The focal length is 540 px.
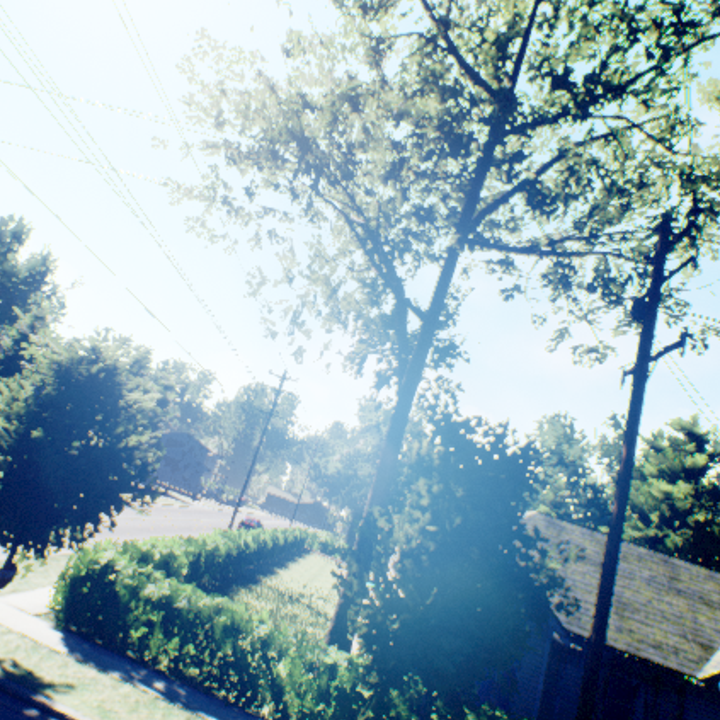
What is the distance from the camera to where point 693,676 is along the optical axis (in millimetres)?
21178

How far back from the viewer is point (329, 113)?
604 inches

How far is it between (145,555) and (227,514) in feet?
190

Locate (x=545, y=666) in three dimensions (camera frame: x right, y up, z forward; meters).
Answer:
(6.24, -10.55, 20.30)

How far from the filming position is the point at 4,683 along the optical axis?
8.82 metres

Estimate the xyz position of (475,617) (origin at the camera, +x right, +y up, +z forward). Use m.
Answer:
(1.78, -4.11, 9.25)

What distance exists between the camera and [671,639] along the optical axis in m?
22.5

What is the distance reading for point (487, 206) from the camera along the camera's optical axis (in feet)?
53.6

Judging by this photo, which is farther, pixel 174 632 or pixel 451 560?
pixel 174 632

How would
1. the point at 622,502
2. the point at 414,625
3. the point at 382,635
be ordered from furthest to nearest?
the point at 622,502, the point at 382,635, the point at 414,625

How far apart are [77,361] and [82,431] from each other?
158 centimetres

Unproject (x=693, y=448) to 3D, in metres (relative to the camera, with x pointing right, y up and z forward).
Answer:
(31.84, -8.38, 57.65)

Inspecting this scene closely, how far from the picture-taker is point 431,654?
28.5 feet

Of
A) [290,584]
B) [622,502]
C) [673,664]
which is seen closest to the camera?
[622,502]

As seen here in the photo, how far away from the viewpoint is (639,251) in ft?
49.3

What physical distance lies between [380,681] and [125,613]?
6253 millimetres

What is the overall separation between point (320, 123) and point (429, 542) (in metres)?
12.6

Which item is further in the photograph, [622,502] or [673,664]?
[673,664]

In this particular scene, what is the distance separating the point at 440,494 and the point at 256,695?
21.3 feet

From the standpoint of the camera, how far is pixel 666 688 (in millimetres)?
21273

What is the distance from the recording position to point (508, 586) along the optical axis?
28.6 ft

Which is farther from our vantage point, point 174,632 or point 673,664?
point 673,664

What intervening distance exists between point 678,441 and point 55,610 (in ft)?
196
